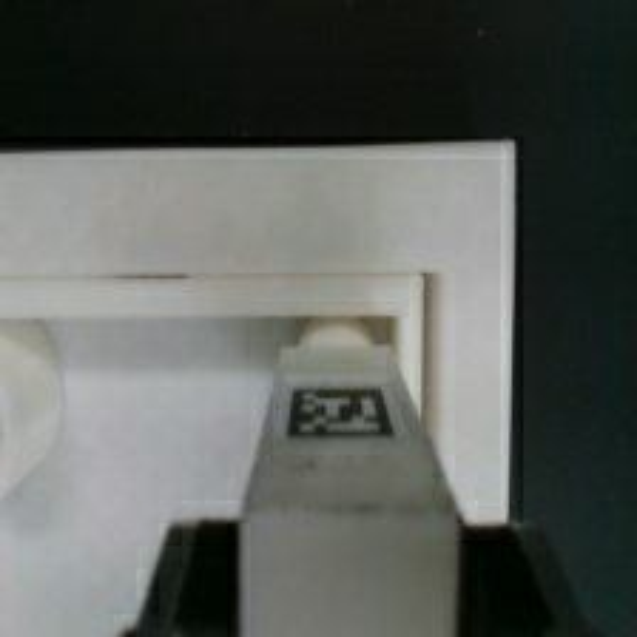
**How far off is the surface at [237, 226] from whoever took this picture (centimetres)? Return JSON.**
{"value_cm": 12.4}

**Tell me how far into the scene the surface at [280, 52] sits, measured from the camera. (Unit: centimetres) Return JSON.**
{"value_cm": 14.7}

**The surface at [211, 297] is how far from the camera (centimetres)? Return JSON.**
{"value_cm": 12.7}

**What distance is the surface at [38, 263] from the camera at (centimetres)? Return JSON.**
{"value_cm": 12.6}

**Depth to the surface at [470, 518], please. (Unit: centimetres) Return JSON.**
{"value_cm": 12.8}

